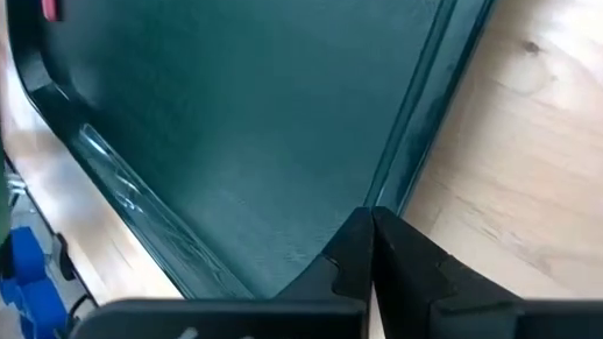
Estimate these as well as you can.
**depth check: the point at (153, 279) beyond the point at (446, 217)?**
Yes.

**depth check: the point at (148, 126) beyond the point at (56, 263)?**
No.

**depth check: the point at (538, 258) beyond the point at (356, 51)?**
No.

